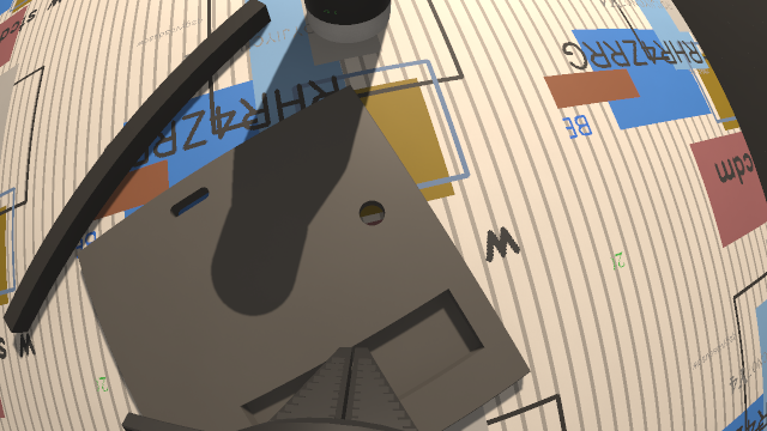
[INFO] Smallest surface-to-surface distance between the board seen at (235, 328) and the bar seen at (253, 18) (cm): 0.9
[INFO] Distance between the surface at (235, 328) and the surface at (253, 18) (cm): 15.4
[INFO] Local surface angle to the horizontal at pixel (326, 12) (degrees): 90
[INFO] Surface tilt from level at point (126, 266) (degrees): 0
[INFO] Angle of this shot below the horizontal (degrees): 77
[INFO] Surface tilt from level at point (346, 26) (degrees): 89
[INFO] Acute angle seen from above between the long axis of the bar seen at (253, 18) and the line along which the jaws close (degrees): 54
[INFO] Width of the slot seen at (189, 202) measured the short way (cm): 0.6
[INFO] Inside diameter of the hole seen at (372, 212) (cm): 1.1
